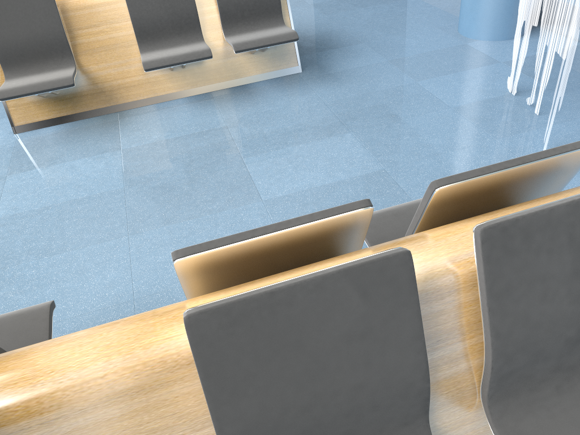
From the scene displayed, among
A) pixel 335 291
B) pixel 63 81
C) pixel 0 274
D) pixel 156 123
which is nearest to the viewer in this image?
pixel 335 291

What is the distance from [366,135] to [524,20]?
4.07 ft

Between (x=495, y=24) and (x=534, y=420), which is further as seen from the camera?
(x=495, y=24)

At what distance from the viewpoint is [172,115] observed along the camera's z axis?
376cm

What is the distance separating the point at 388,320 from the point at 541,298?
385mm

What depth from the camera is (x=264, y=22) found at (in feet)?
13.0

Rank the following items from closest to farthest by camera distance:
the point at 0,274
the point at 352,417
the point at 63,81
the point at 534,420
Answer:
the point at 352,417, the point at 534,420, the point at 0,274, the point at 63,81

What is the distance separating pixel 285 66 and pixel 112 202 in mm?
1944

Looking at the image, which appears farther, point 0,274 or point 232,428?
point 0,274

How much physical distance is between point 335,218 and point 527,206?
1.72 ft

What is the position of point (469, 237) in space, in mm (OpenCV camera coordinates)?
(440, 49, 1228)

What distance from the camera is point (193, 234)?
2.61 m

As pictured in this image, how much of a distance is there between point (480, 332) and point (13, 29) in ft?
12.1

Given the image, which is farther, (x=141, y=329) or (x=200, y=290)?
(x=200, y=290)

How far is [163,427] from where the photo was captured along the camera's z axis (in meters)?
1.09

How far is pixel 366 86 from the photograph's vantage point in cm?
383

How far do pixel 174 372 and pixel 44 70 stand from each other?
331 centimetres

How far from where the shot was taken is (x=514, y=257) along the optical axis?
1.13 m

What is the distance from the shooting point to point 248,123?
11.6 feet

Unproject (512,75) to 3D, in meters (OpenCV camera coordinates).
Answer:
(1.53, -0.98, 3.45)

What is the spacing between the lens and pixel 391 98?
3.62 meters

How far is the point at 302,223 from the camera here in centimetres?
117

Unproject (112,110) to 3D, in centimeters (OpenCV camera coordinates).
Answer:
(-137, -83, 388)
